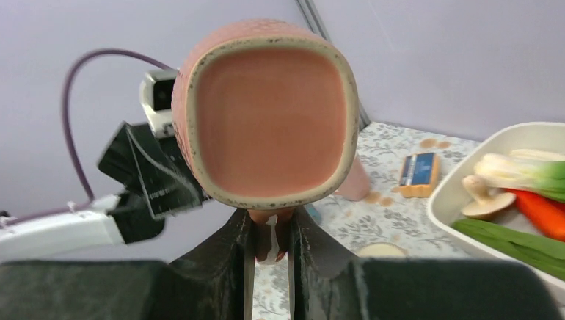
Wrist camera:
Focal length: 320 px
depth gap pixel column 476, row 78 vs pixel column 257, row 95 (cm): 52.8
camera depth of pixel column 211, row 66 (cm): 8.4
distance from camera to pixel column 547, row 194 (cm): 47.7
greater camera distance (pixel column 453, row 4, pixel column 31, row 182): pixel column 31, row 182
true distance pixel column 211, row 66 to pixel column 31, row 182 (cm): 81.3
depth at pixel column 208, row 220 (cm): 89.2
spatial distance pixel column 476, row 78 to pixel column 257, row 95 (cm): 66.4
